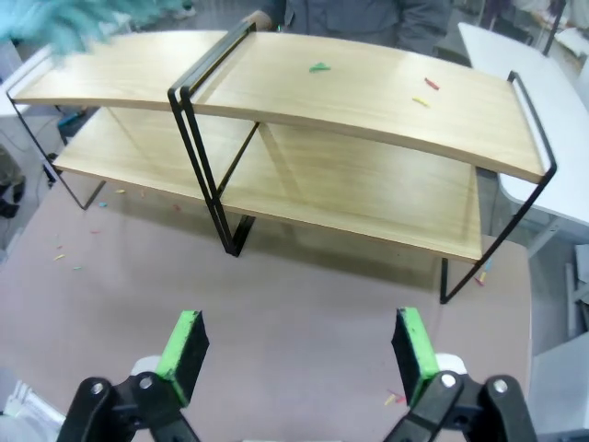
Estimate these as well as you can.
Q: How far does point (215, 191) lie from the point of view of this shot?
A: 0.459 meters
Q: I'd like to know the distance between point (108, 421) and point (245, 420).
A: 0.461 meters
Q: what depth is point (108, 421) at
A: 0.072 meters
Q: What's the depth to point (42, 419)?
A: 0.536 meters
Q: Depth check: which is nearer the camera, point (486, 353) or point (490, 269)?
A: Point (486, 353)
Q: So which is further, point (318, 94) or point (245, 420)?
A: Point (245, 420)
